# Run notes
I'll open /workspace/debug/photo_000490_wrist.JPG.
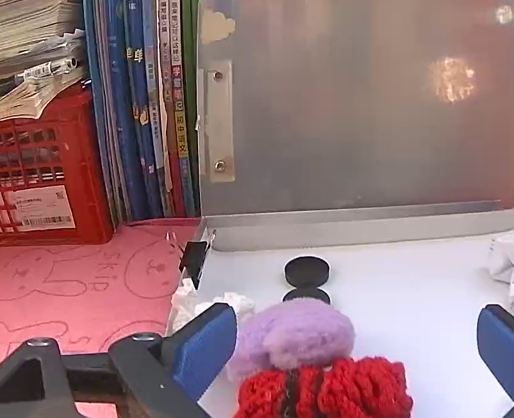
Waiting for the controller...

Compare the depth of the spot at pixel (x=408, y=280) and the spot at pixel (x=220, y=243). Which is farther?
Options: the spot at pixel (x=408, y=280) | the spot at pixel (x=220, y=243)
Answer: the spot at pixel (x=220, y=243)
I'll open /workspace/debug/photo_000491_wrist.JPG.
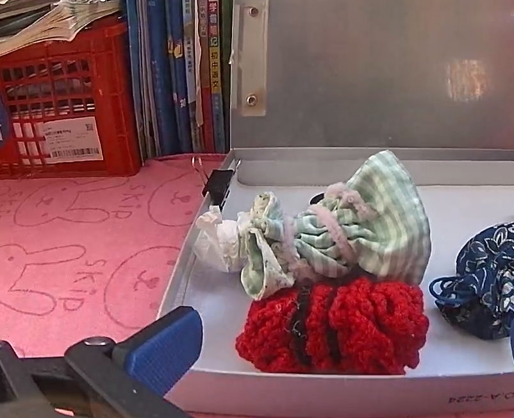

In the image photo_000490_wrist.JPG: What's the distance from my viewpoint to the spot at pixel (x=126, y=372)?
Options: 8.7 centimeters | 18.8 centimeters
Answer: 8.7 centimeters
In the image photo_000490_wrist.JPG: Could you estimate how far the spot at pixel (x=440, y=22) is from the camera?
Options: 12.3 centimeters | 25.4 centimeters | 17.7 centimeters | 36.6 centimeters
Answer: 36.6 centimeters
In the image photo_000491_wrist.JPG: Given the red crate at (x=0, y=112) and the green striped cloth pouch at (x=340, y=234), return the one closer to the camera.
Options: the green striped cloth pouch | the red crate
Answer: the green striped cloth pouch
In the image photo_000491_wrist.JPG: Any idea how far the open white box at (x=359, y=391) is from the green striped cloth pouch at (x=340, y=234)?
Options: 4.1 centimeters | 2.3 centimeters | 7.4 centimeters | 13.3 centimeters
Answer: 7.4 centimeters
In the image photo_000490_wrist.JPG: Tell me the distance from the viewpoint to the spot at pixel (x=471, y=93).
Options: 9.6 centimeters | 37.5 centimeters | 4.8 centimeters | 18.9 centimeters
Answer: 37.5 centimeters
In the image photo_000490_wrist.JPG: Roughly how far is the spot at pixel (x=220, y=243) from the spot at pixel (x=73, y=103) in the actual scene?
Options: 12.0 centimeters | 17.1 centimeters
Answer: 17.1 centimeters
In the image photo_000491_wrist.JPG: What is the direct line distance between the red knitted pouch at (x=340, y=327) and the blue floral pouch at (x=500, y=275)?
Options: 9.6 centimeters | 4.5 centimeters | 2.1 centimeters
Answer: 9.6 centimeters
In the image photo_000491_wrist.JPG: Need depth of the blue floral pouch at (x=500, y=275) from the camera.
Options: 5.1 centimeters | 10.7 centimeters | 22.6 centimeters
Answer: 22.6 centimeters
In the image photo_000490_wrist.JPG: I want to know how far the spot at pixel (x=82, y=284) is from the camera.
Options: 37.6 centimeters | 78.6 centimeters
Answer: 37.6 centimeters
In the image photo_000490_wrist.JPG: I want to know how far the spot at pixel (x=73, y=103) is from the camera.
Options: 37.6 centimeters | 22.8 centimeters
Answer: 37.6 centimeters
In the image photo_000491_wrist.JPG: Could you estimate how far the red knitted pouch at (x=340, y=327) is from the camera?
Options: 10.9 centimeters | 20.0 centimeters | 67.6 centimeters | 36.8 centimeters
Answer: 20.0 centimeters
